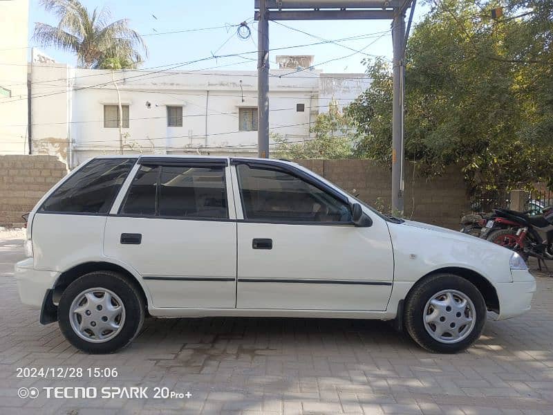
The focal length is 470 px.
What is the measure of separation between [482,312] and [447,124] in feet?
19.0

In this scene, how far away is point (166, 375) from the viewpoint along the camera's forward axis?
3.81 m

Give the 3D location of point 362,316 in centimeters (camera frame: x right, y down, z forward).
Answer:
(78, 98, 429)

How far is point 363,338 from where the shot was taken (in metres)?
4.79

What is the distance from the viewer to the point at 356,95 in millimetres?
25625

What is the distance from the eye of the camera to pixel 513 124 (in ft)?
30.0

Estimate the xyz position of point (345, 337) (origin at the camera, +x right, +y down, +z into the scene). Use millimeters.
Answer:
(707, 1318, 4828)

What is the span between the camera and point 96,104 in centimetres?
2550

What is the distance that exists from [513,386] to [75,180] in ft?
13.6

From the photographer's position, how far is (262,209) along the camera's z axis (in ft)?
14.2

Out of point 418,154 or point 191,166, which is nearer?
point 191,166

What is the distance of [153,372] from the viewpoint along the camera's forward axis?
12.7 feet

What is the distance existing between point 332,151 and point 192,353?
2043 cm

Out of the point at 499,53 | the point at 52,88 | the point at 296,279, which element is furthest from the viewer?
the point at 52,88

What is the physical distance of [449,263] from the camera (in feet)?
13.9

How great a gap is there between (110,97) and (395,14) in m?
19.4

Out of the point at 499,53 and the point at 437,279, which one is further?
the point at 499,53

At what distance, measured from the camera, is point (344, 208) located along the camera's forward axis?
171 inches

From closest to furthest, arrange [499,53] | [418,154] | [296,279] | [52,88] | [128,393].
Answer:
[128,393]
[296,279]
[499,53]
[418,154]
[52,88]

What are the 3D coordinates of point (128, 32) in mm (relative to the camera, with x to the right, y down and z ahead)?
(-8656, -10237, 27844)

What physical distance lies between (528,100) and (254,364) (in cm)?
766

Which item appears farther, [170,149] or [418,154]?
[170,149]

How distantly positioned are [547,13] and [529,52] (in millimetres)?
730
